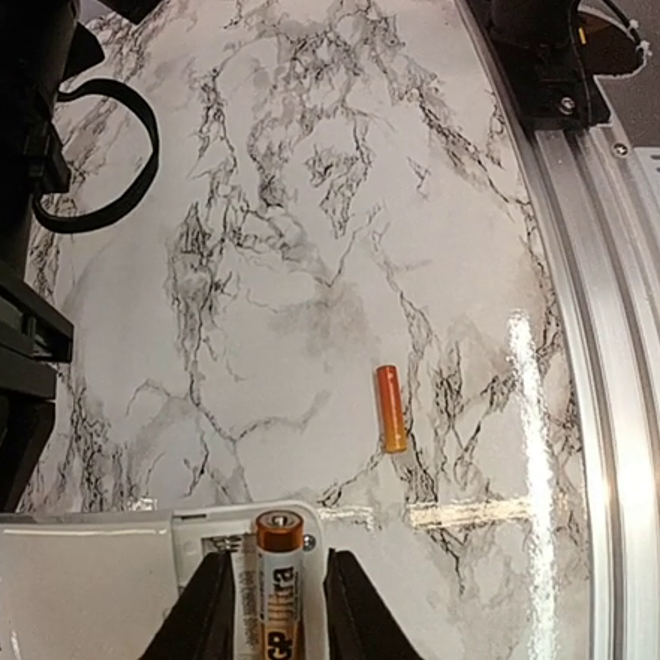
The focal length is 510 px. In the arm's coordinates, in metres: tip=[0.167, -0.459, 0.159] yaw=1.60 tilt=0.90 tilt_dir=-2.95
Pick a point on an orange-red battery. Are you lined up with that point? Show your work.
Orange-red battery: at (389, 389)
Spot straight below the gripper: (282, 572)
Gap right in the picture ≈ 0.026 m
Gap up in the picture ≈ 0.079 m
Picture right, in the arm's axes = (cos(yaw), sin(yaw)) = (cos(1.60), sin(1.60)) = (-0.029, 1.000)
Picture up, in the arm's axes = (-sin(yaw), cos(yaw)) = (-1.000, -0.029)
Move = gap right · picture right + gap up · picture up = 0.026 · (-0.029, 1.000) + 0.079 · (-1.000, -0.029) = (-0.080, 0.024) m
New position = tip + move = (0.167, -0.459) + (-0.080, 0.024) = (0.087, -0.435) m
Distance to move = √((-0.080)² + 0.024²) = 0.084 m
Lined up (within 0.02 m)? 0.084 ≥ 0.02, so no
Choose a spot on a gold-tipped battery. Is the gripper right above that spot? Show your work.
Gold-tipped battery: at (280, 529)
Spot straight below the gripper: (282, 572)
Gap right in the picture ≈ -0.001 m
Gap up in the picture ≈ 0.009 m
Picture right, in the arm's axes = (cos(yaw), sin(yaw)) = (cos(1.60), sin(1.60)) = (-0.029, 1.000)
Picture up, in the arm's axes = (-sin(yaw), cos(yaw)) = (-1.000, -0.029)
Move = gap right · picture right + gap up · picture up = -0.001 · (-0.029, 1.000) + 0.009 · (-1.000, -0.029) = (-0.009, -0.001) m
New position = tip + move = (0.167, -0.459) + (-0.009, -0.001) = (0.158, -0.460) m
Distance to move = √((-0.009)² + (-0.001)²) = 0.009 m
Lined up (within 0.02 m)? 0.009 < 0.02, so yes
